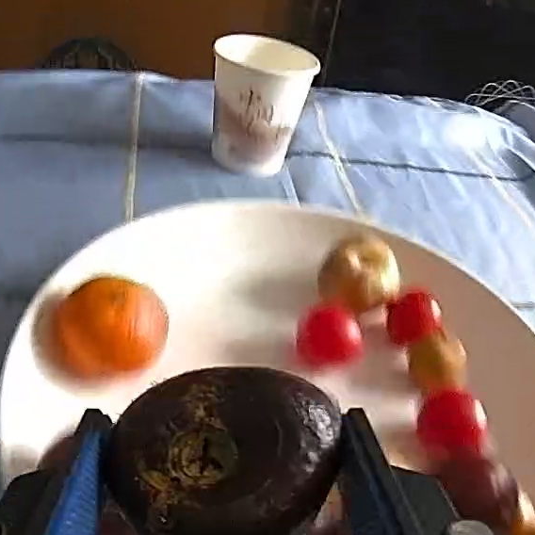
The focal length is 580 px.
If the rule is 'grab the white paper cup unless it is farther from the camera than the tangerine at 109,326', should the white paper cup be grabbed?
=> no
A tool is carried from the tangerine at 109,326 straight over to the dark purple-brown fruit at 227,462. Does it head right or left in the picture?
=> right
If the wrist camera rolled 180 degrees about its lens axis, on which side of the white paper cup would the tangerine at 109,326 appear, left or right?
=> right
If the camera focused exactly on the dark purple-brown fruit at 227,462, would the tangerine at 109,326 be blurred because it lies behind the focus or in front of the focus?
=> behind the focus
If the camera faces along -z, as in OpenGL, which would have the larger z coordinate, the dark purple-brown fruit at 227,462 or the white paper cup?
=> the dark purple-brown fruit
